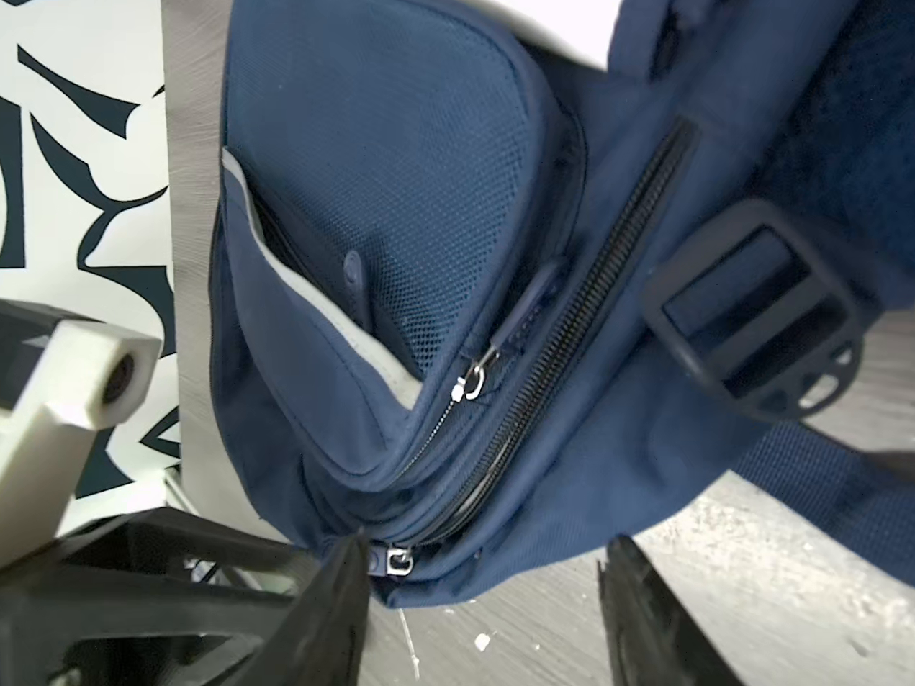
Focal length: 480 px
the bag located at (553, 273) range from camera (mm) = 133
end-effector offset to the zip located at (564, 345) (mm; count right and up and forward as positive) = (22, 12, 51)
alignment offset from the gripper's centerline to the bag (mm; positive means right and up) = (19, 29)
